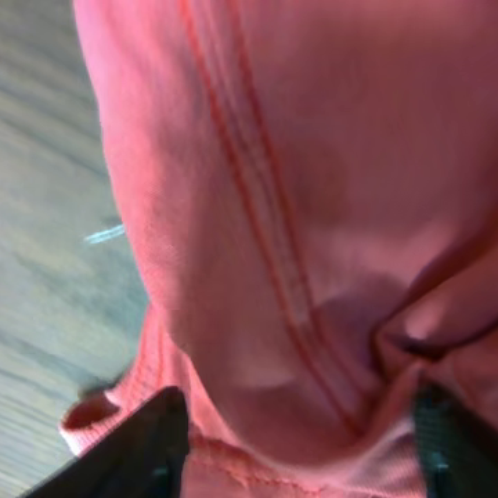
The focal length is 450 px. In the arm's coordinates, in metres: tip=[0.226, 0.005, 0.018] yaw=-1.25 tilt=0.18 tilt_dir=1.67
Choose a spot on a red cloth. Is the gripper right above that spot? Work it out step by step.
Red cloth: pixel (426, 177)
Spot straight below the gripper: (305, 380)
Error right in the picture ≈ 0.022 m
Error up in the picture ≈ 0.047 m
Picture right, in the arm's axes = (cos(yaw), sin(yaw)) = (cos(-1.25), sin(-1.25)) = (0.315, -0.949)
Picture up, in the arm's axes = (-sin(yaw), cos(yaw)) = (0.949, 0.315)
Move = error right × picture right + error up × picture up = 0.022 × (0.315, -0.949) + 0.047 × (0.949, 0.315) = (0.052, -0.006) m
Goal = tip + move = (0.226, 0.005) + (0.052, -0.006) = (0.278, -0.001) m
Length of the move = √(0.052² + (-0.006)²) = 0.052 m
Lined up (within 0.02 m)? 0.052 ≥ 0.02, so no
